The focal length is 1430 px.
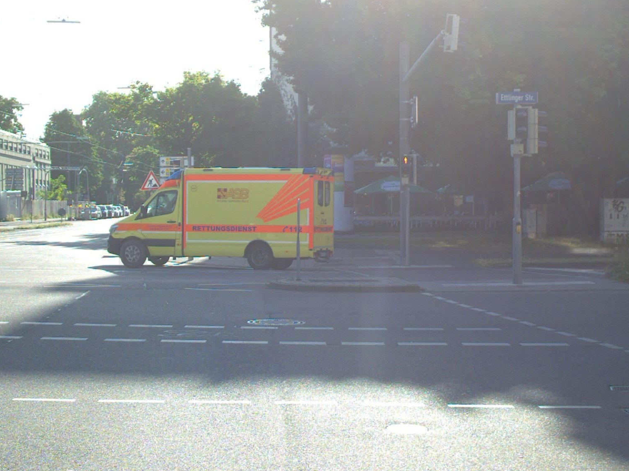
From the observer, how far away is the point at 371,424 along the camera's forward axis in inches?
414

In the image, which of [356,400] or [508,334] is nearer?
[356,400]

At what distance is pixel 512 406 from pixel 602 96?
1357 inches

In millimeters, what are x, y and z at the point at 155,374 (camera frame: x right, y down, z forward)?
(-1488, 1294, 13341)

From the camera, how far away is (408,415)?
1104cm

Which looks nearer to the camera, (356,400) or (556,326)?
(356,400)

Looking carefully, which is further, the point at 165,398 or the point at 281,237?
the point at 281,237

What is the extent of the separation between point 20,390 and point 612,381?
5474 millimetres

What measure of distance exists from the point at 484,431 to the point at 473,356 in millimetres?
5241

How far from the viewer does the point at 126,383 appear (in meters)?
12.6

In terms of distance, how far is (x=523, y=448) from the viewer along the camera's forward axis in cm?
968

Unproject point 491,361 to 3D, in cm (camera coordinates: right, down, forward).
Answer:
(186, 131, 1500)

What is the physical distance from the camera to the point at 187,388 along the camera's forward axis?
40.6 feet

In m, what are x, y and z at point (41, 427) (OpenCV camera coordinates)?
(-1.92, 1.35, 10.03)

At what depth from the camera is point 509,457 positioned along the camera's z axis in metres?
9.25

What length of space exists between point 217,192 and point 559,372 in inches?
978

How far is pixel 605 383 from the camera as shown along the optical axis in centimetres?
1326

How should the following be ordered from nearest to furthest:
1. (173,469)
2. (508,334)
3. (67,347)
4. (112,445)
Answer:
(173,469) → (112,445) → (67,347) → (508,334)

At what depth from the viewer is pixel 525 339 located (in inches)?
678

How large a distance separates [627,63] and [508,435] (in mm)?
32467

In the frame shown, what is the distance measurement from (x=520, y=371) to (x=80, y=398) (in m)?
4.69

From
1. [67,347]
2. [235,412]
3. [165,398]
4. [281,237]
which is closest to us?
[235,412]

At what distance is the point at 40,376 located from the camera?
42.8 feet
